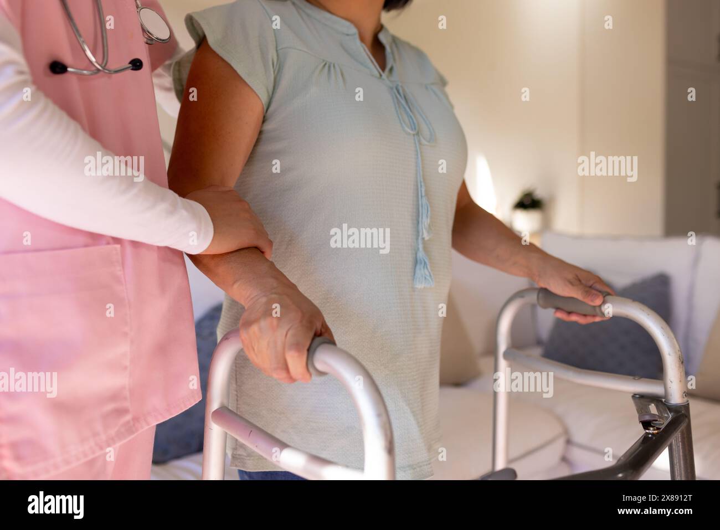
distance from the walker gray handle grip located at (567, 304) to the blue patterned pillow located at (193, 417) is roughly 1.0 m
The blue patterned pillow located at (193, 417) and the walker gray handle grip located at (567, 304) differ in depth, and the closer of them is the walker gray handle grip.
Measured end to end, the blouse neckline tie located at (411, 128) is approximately 0.4 m.
